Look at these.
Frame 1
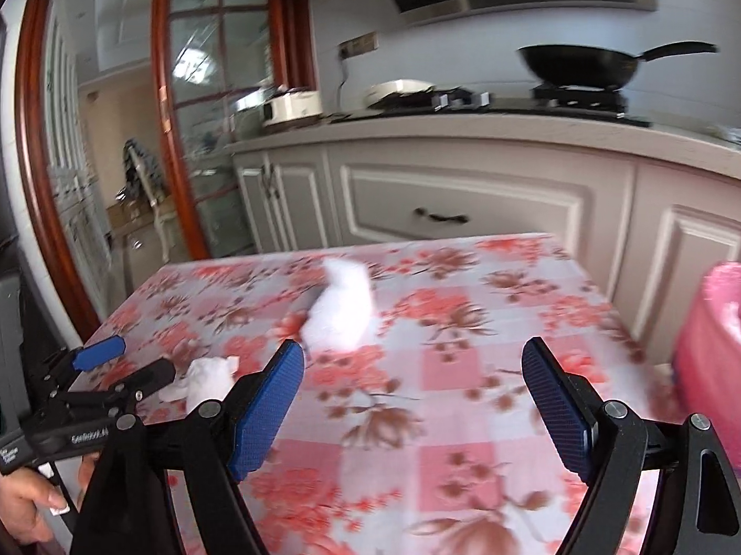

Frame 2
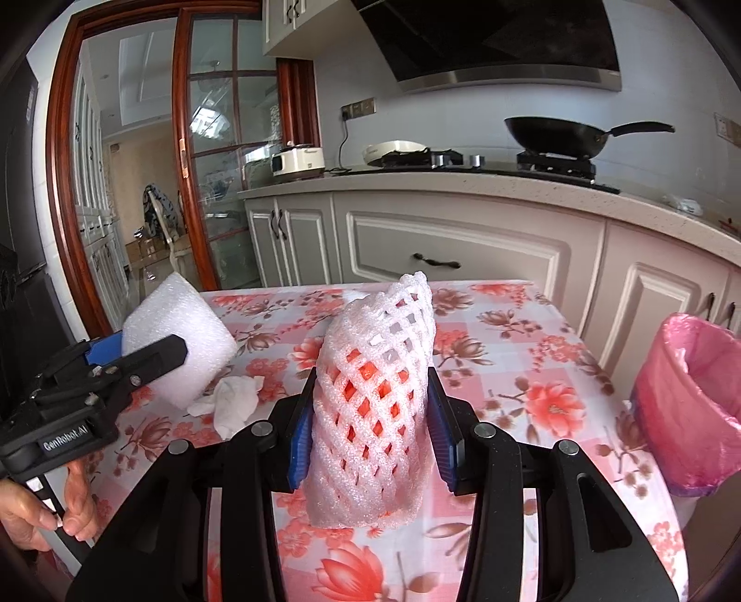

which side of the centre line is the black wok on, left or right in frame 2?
Right

